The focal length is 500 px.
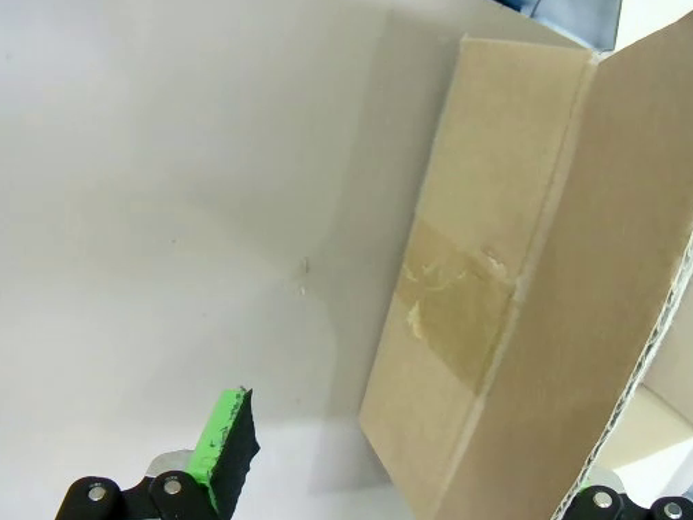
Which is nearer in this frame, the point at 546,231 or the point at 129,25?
the point at 546,231

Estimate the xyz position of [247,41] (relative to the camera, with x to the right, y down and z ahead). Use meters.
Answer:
(-0.047, -0.104, 0.218)

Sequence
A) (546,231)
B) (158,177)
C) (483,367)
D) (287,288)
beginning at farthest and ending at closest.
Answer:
(287,288)
(158,177)
(483,367)
(546,231)

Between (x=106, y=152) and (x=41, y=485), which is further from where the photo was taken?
(x=41, y=485)

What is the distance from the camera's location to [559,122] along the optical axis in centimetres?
16.4

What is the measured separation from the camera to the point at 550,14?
0.893 ft

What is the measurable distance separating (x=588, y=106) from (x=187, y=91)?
17.1 centimetres

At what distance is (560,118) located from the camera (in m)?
0.16

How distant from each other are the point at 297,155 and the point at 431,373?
0.416 ft

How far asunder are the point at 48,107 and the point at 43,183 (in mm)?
36

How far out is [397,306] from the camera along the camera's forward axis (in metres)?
0.28

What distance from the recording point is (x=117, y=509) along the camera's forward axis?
85 millimetres

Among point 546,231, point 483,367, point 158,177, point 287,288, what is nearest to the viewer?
point 546,231

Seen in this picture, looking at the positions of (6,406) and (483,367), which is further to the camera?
(6,406)

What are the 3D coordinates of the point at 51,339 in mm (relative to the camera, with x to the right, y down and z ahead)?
(-157, 40, 231)

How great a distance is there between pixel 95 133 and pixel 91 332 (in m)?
0.10

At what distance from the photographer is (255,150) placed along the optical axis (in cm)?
23.9

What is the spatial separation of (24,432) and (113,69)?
21.1cm

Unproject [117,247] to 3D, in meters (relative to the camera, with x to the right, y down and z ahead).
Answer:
(-0.113, -0.007, 0.229)

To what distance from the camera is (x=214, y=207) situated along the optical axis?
242 millimetres

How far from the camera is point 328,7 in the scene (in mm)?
225

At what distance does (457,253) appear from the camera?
8.79 inches

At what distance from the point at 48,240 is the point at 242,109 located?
115 millimetres
